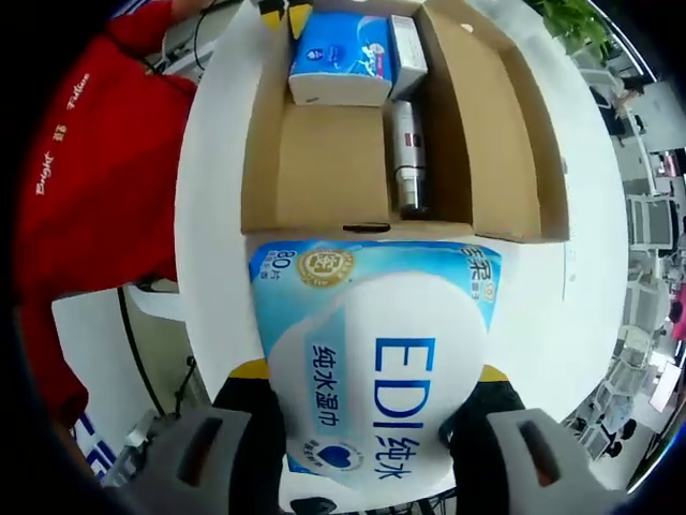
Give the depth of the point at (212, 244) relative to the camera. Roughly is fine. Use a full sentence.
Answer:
From the lens, the point at (212, 244) is about 20 cm away.
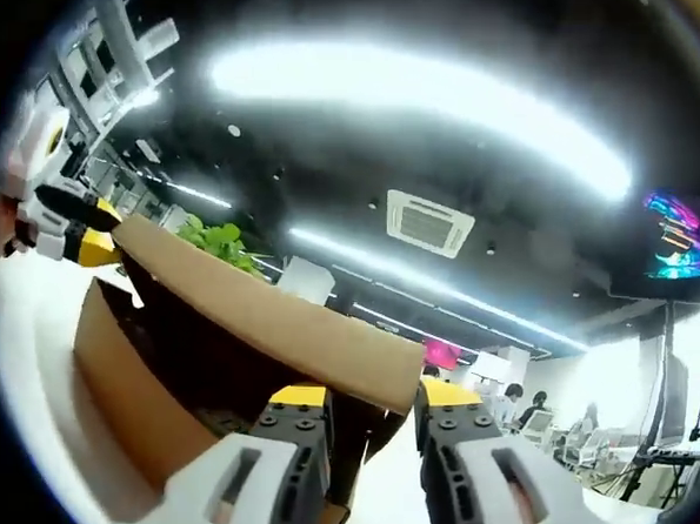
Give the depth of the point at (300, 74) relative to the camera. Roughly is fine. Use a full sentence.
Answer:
From the lens, the point at (300, 74) is about 177 cm away.
